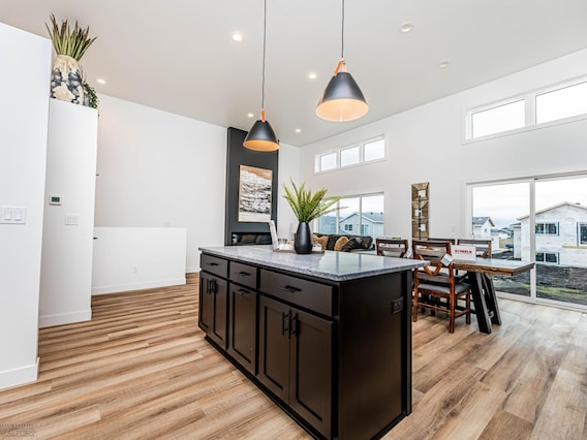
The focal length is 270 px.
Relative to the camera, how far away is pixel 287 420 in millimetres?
1588

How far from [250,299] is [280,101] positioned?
15.2ft

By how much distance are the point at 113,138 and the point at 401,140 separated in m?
5.96

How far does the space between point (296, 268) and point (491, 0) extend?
3.68m

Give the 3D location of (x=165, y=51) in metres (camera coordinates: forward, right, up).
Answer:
(4.04, -1.84, 2.45)

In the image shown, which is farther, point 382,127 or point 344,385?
point 382,127

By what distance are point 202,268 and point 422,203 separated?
4.46 metres

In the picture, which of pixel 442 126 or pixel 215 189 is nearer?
pixel 442 126

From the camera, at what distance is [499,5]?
2926 mm

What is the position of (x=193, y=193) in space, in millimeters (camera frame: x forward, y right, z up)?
(6651, -2381, 630)

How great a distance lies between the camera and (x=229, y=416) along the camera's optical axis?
163cm

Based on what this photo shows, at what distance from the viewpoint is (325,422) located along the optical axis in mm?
1329

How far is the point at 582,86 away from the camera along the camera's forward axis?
3716 millimetres

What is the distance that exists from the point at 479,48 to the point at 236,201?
5613mm

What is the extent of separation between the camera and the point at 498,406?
1.67 meters

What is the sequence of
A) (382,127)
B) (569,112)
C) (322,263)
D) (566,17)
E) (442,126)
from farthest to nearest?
(382,127)
(442,126)
(569,112)
(566,17)
(322,263)

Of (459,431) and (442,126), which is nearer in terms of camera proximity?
(459,431)

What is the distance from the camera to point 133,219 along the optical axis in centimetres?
584

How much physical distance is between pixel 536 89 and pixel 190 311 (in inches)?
238

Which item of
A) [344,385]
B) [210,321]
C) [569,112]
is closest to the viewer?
[344,385]

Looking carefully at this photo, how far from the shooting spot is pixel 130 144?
19.1 feet

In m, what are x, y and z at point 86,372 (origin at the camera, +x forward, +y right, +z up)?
(2.13, -1.56, -1.16)

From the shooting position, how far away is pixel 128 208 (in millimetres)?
5777
